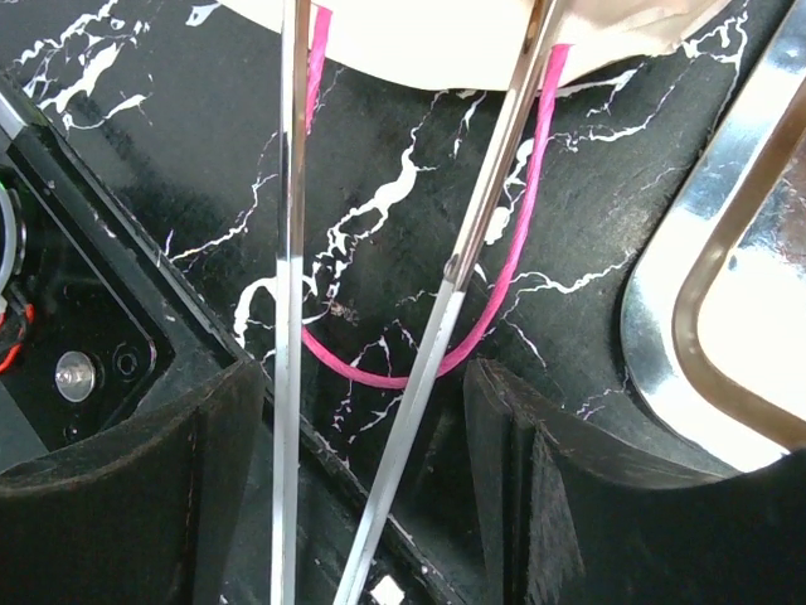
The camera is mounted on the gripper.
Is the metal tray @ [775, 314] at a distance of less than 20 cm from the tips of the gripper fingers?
Yep
